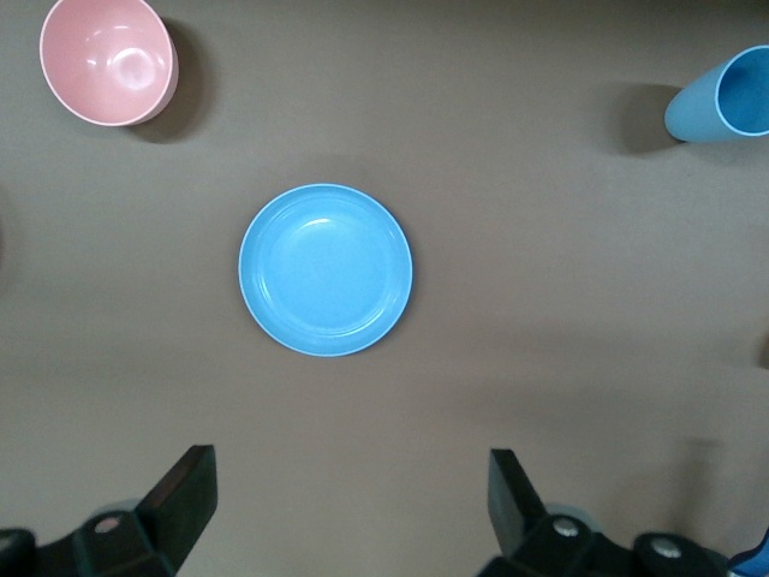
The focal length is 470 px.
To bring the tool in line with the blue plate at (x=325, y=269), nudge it left.
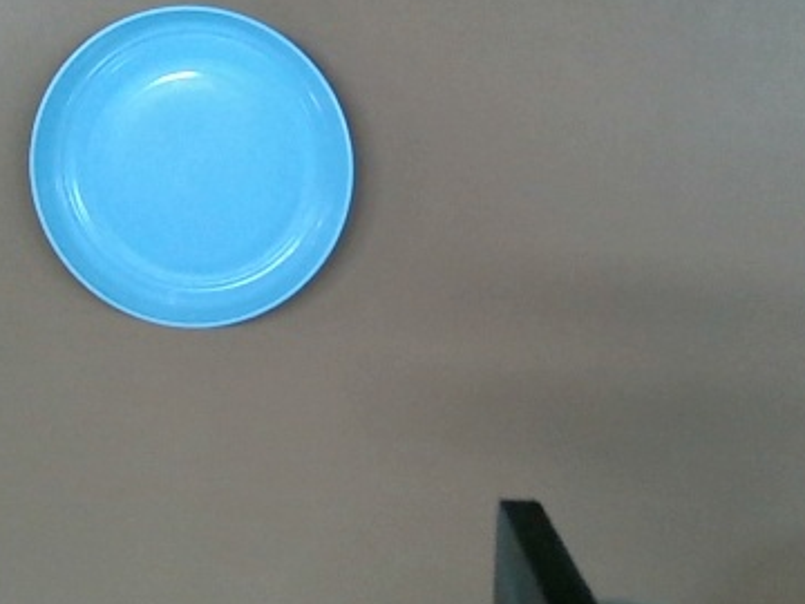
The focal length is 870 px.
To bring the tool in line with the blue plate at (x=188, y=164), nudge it left.
